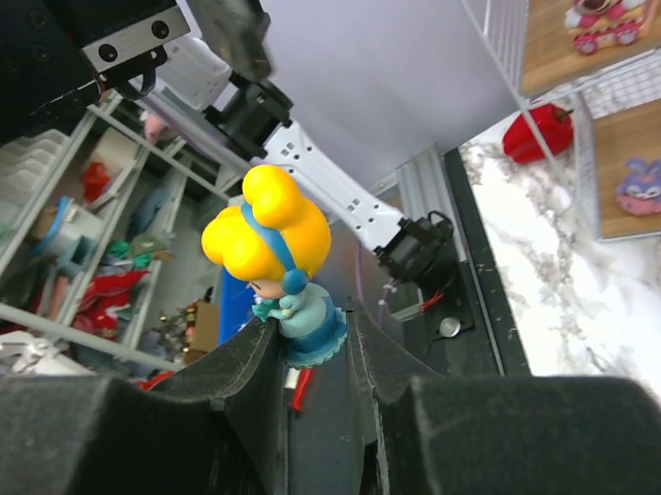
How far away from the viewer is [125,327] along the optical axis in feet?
6.50

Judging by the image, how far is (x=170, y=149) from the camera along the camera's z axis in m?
2.85

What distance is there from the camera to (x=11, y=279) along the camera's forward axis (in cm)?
180.6

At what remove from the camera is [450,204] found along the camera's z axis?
0.69 meters

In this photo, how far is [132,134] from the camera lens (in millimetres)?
2556

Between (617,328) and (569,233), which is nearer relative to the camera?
(617,328)

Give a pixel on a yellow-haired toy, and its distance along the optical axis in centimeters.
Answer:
(274, 259), 10.9 centimeters

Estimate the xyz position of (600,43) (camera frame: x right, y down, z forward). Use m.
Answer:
(0.205, -0.158, 0.307)

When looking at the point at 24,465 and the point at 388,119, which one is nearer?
the point at 24,465

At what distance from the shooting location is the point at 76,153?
7.672ft

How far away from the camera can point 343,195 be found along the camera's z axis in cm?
50.6

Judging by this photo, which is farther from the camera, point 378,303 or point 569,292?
point 378,303

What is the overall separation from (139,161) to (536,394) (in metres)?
2.84

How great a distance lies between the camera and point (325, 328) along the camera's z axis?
0.349 feet

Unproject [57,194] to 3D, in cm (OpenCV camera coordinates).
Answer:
(-147.9, -29.7, 215.0)

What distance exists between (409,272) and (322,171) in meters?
0.18

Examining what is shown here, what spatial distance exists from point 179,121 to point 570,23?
1.228ft

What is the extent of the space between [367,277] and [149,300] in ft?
5.70
